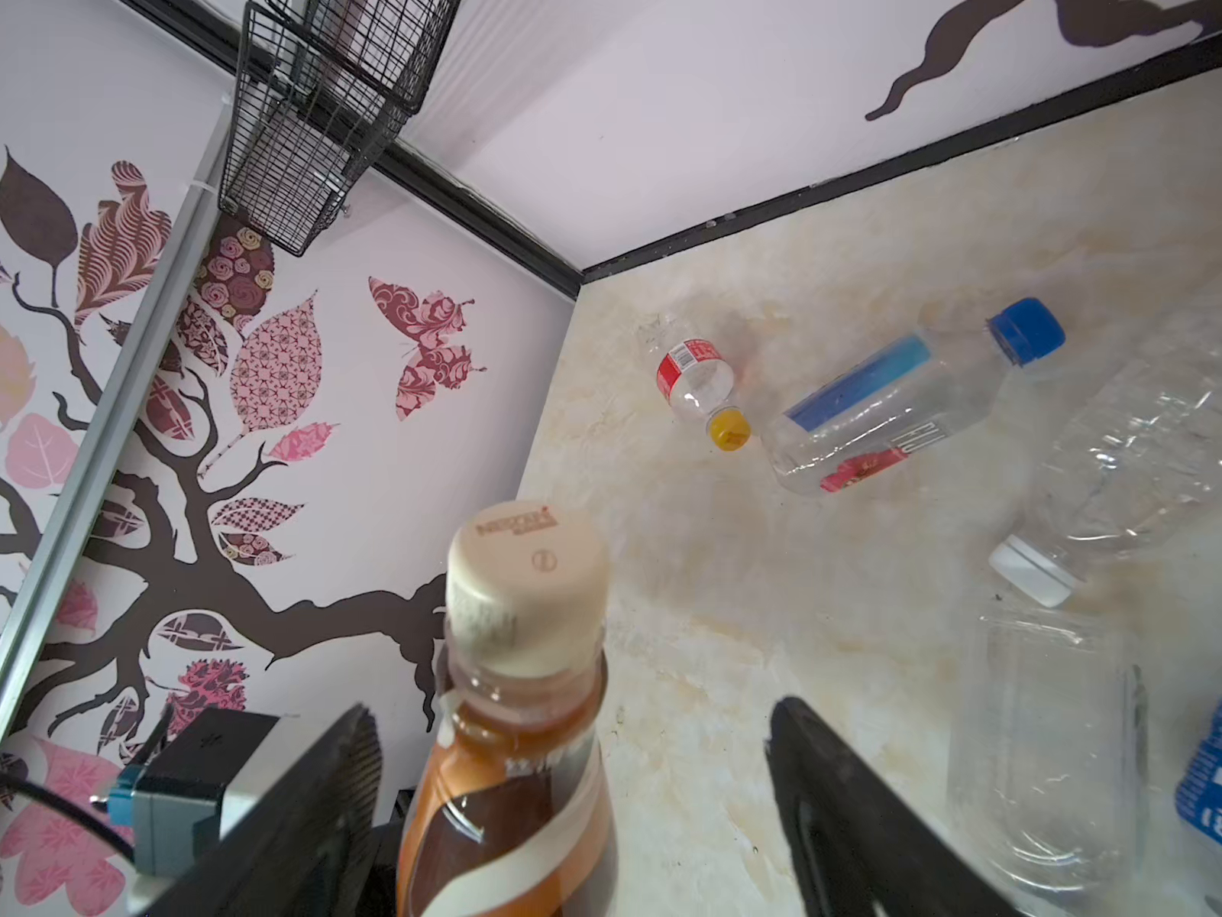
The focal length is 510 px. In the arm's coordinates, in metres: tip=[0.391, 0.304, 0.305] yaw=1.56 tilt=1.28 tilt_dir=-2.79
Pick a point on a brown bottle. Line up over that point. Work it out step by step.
Brown bottle: pixel (509, 848)
Spot straight below the gripper: (1045, 814)
Error right in the image ≈ -0.033 m
Error up in the image ≈ -0.015 m
Image right, in the arm's axes = (cos(yaw), sin(yaw)) = (cos(1.56), sin(1.56)) = (0.011, 1.000)
Image up, in the arm's axes = (-sin(yaw), cos(yaw)) = (-1.000, 0.011)
Move = error right × image right + error up × image up = -0.033 × (0.011, 1.000) + (-0.015) × (-1.000, 0.011) = (0.015, -0.033) m
New position = tip + move = (0.391, 0.304) + (0.015, -0.033) = (0.406, 0.271) m
Distance to move = √(0.015² + (-0.033)²) = 0.036 m
Lined up before the move (within 0.02 m)? 0.036 ≥ 0.02, so no
